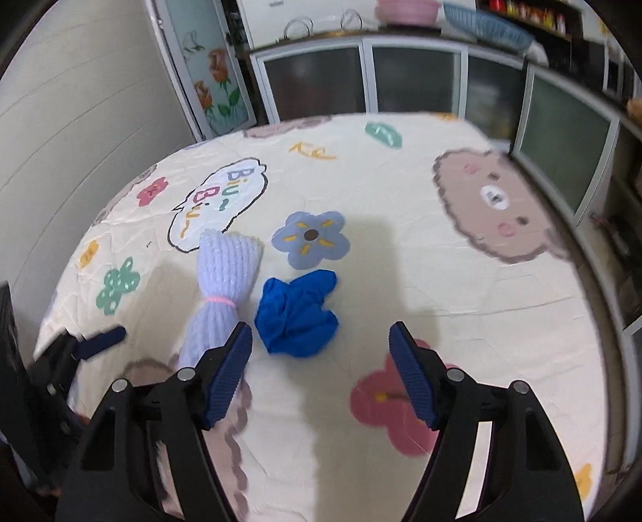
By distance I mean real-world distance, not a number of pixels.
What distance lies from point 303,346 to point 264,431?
7.3 centimetres

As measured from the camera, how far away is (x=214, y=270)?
19.4cm

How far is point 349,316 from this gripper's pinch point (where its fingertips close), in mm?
68

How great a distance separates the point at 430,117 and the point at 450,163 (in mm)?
183

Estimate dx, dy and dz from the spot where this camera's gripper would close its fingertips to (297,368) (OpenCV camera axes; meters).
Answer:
(-0.019, 0.043, 0.043)

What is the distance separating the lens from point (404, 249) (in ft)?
0.738

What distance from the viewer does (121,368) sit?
18.2 cm

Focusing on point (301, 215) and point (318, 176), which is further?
point (318, 176)

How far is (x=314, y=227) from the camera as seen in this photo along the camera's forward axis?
0.851 feet

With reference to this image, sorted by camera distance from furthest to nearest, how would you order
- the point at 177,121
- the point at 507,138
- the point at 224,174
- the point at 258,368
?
1. the point at 177,121
2. the point at 507,138
3. the point at 224,174
4. the point at 258,368

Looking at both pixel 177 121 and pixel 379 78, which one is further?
pixel 177 121

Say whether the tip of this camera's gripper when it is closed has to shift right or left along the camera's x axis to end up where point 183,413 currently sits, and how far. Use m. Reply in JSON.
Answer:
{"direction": "left", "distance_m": 0.041}

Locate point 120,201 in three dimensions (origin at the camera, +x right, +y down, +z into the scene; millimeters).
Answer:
(-446, -133, 402)

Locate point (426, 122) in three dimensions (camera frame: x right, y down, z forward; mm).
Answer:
(204, -268, 389)

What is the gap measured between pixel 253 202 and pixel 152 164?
151.4 centimetres

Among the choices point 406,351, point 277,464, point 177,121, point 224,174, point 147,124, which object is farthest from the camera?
point 177,121

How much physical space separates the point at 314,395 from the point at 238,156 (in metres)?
0.400

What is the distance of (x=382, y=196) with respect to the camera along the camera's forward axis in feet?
0.901

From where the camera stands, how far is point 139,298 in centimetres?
23.7

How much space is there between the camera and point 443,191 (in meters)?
0.266

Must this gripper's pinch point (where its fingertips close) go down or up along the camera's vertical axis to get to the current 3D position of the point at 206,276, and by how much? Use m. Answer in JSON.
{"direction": "up", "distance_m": 0.024}

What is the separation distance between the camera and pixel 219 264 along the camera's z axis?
0.196m

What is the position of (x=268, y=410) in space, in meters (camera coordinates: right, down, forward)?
(-0.039, 0.108, 0.154)

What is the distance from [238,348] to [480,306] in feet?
0.615

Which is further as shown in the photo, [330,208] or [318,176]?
[318,176]

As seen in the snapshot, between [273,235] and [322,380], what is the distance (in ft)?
0.520

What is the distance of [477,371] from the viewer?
14.4 cm
